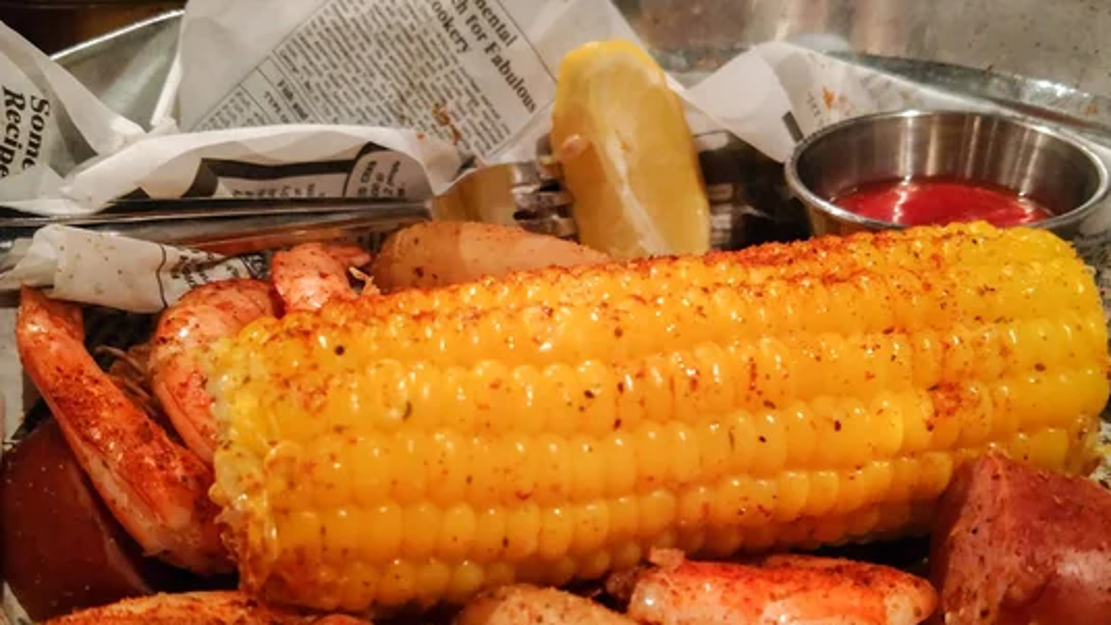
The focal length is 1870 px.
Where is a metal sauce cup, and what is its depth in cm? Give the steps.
Position in the image: (950, 160)
Endpoints: (788, 160), (1103, 169)
Apparent size = sqrt((1103 - 788)^2 + (169 - 160)^2) = 315 px
Actual size: about 6.7 cm
Depth = focal length * actual size / apparent size = 1870 * 6.7 / 315 = 39.8 cm
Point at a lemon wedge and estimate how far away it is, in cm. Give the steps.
Position in the image: (628, 154)
Endpoints: (590, 42), (663, 254)
Apparent size = sqrt((663 - 590)^2 + (254 - 42)^2) = 224 px
Actual size: about 4.5 cm
Depth = focal length * actual size / apparent size = 1870 * 4.5 / 224 = 37.6 cm
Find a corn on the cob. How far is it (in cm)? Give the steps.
Position in the image: (646, 412)
Endpoints: (217, 480), (1101, 337)
Apparent size = sqrt((1101 - 217)^2 + (480 - 337)^2) = 895 px
Actual size: about 13.5 cm
Depth = focal length * actual size / apparent size = 1870 * 13.5 / 895 = 28.2 cm
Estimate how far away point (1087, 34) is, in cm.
40.8
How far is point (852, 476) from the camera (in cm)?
28.8
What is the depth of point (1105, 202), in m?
0.364
